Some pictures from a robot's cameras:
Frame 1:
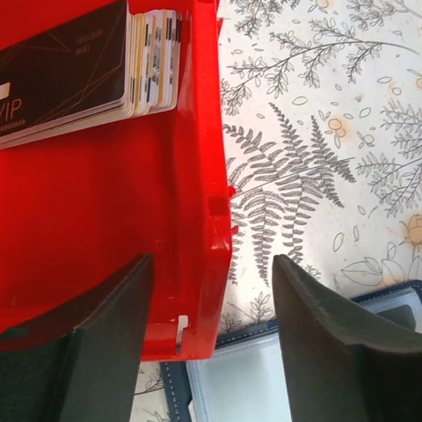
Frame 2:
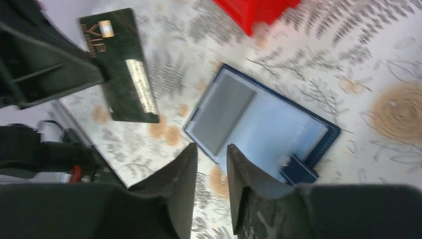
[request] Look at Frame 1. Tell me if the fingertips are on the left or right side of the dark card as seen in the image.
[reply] right
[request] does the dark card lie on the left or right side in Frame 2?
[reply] left
